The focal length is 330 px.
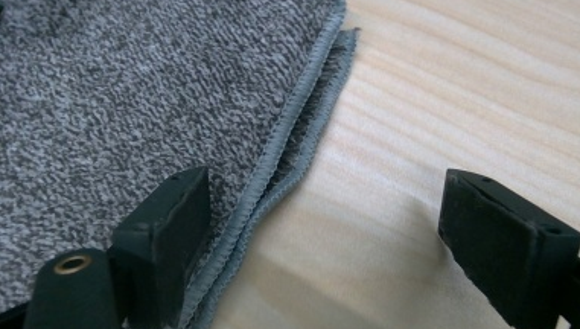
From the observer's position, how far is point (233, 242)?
9.9 centimetres

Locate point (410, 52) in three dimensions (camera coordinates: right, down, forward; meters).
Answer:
(0.047, -0.044, 0.129)

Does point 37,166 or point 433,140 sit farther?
point 433,140

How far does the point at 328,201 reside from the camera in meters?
0.109

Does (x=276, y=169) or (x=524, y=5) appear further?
(x=524, y=5)

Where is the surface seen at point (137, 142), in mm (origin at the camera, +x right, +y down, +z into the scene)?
(-44, -6, 98)

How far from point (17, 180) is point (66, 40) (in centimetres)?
4.9

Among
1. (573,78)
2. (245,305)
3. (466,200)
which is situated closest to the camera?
(466,200)

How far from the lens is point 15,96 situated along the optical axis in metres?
0.102

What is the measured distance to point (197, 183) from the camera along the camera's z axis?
8.2 centimetres

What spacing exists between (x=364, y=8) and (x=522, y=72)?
6.7cm

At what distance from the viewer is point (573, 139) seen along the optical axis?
0.379 feet

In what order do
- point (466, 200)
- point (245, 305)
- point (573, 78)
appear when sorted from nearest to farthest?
point (466, 200), point (245, 305), point (573, 78)

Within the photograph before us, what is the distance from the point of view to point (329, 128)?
118mm

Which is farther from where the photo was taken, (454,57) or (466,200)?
(454,57)

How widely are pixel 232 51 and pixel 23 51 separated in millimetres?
68

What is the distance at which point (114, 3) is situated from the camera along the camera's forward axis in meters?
0.117

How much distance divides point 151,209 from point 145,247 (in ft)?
0.033

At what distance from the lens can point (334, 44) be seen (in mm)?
128

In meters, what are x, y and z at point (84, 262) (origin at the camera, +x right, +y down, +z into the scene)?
(-0.038, 0.018, 0.061)

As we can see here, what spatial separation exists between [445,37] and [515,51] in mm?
28

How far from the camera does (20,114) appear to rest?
100 mm

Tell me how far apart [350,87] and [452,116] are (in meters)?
0.039
